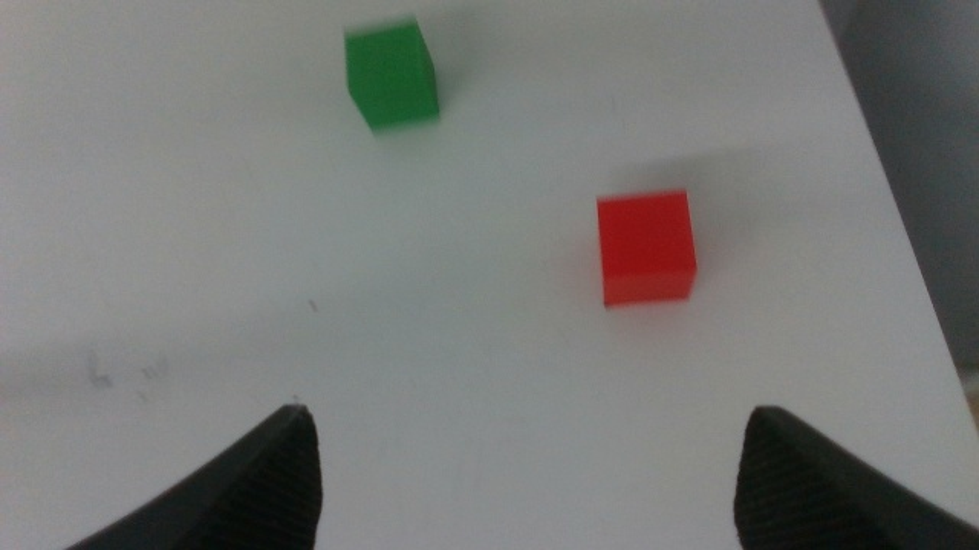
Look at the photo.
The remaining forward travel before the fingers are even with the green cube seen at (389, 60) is 36.7 cm.
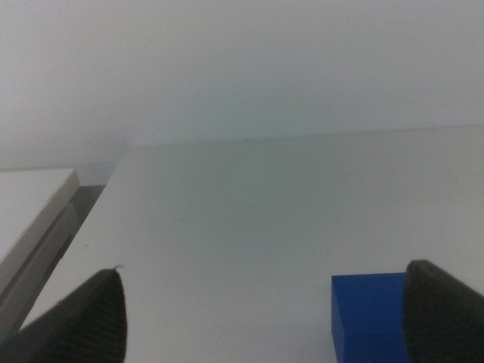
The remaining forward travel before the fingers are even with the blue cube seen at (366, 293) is 14.5 cm.
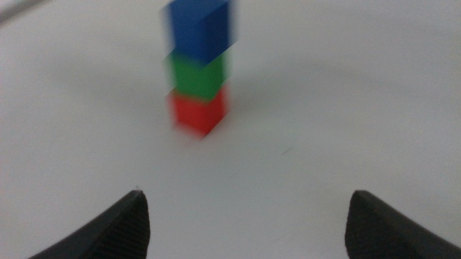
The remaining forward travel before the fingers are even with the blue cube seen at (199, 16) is 22.4 cm.
